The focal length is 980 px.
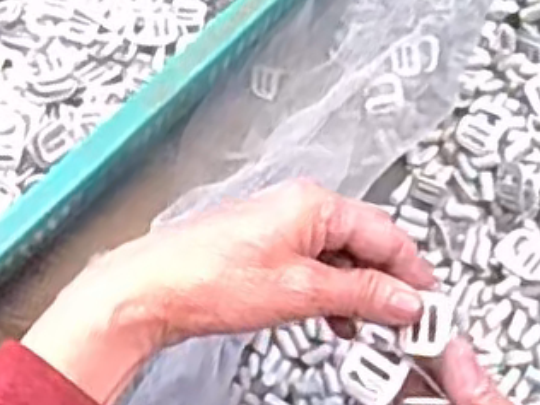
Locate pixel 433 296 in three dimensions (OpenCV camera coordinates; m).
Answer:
(0.065, 0.038, 0.389)

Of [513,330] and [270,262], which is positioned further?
[513,330]

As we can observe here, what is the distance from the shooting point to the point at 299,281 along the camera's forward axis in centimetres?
36.8

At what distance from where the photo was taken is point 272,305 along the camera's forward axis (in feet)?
1.202

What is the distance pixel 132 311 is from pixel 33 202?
186 millimetres

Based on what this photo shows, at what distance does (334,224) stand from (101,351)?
100 mm

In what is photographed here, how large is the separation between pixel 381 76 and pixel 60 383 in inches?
15.32

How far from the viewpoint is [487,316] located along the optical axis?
2.006 feet

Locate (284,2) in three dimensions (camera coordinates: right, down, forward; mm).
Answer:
(10, -131, 645)

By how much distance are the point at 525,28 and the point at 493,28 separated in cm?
2.1

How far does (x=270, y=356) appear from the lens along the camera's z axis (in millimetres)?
604

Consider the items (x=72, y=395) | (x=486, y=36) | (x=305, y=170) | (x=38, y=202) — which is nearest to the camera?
(x=72, y=395)

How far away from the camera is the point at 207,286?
0.356 m

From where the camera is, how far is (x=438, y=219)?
630 mm

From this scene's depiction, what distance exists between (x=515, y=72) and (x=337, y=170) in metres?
0.143

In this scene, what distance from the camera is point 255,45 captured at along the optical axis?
2.124 ft

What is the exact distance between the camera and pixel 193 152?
2.104 ft

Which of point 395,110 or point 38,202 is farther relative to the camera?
point 395,110

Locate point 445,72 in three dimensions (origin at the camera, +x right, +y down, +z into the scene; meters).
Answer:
(0.118, -0.087, 0.657)

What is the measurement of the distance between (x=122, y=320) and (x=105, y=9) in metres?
0.337

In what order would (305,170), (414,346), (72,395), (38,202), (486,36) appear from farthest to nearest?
(486,36) → (305,170) → (38,202) → (414,346) → (72,395)

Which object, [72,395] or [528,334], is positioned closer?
[72,395]

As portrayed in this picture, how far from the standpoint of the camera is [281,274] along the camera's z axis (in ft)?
1.199
